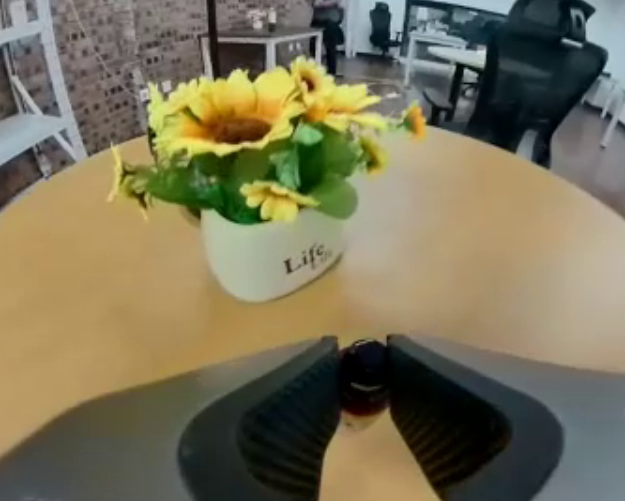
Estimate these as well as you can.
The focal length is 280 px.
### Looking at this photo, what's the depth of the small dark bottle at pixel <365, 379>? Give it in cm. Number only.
10.8

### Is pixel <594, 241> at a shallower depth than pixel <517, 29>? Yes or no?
Yes

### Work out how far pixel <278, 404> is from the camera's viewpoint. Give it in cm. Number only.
8.4

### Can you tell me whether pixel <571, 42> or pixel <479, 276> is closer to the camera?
pixel <479, 276>

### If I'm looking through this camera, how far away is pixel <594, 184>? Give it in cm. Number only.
173.7

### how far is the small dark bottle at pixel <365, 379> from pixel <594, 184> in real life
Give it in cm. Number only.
299.4

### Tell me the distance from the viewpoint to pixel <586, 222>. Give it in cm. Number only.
30.5

